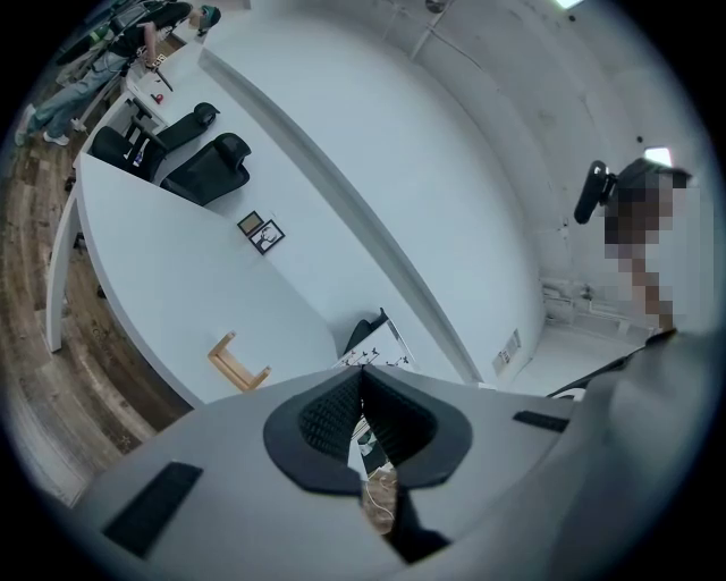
From the viewpoint of this photo, the card at x=385, y=342 is 20.2 centimeters away.
The distance from the holder at x=236, y=364 to the card at x=385, y=342 is 25.9 centimeters.
The camera is separated from the holder at x=236, y=364 by 24.4 centimeters.
The scene depth at the point at x=355, y=146 is 88.0 centimeters.
Looking through the camera, the point at x=385, y=140 is about 91.3 centimeters away.
Between the point at x=385, y=140 and the point at x=469, y=211, the distance is 80.1 centimeters.
